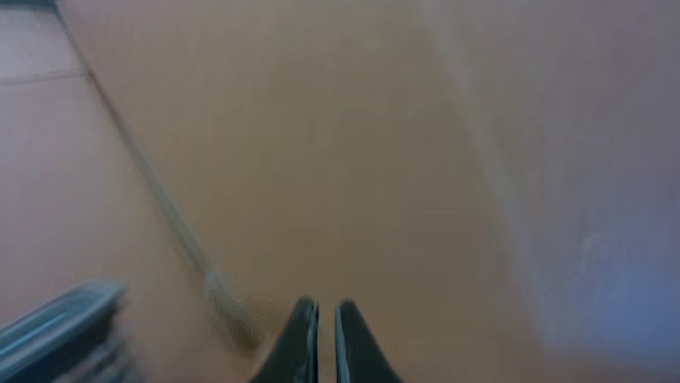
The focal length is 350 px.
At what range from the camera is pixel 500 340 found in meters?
0.271

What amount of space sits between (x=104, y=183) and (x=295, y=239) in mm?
403

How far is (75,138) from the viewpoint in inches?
22.30

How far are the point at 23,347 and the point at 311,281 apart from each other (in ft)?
0.970

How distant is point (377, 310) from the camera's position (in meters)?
0.342

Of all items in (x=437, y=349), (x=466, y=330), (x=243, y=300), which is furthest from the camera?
(x=243, y=300)

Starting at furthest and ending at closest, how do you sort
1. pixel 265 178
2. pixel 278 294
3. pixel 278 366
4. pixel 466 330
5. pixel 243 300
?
pixel 243 300 → pixel 278 294 → pixel 265 178 → pixel 466 330 → pixel 278 366

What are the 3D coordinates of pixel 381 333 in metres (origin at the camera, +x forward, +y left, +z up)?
(0.350, -0.046, -0.146)

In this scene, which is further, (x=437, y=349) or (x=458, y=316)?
(x=437, y=349)

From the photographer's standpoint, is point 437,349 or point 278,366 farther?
point 437,349

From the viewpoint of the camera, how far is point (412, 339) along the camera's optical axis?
32.8 centimetres

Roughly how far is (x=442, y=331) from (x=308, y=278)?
15.3 cm

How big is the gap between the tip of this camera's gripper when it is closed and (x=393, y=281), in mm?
233

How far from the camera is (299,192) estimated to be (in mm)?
349

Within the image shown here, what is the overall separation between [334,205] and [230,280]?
9.72 inches

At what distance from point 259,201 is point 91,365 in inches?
10.17

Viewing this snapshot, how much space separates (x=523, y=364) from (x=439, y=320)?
0.069 meters

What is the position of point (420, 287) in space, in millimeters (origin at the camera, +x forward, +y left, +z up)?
(301, -73, -86)

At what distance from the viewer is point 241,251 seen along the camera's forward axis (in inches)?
17.64

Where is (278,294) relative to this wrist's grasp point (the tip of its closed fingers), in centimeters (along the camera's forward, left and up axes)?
(33.7, 7.3, -9.6)

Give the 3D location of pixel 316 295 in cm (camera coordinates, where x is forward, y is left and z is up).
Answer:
(39.1, 2.4, -11.9)

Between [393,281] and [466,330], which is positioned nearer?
[466,330]

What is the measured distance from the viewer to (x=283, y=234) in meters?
0.388

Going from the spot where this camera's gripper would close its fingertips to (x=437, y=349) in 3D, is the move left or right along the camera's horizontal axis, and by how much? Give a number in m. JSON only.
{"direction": "right", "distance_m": 0.092}

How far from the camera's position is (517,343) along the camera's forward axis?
0.263m

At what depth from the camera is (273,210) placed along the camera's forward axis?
383mm

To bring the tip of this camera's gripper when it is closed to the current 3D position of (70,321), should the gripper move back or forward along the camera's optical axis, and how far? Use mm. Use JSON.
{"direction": "forward", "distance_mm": 281}
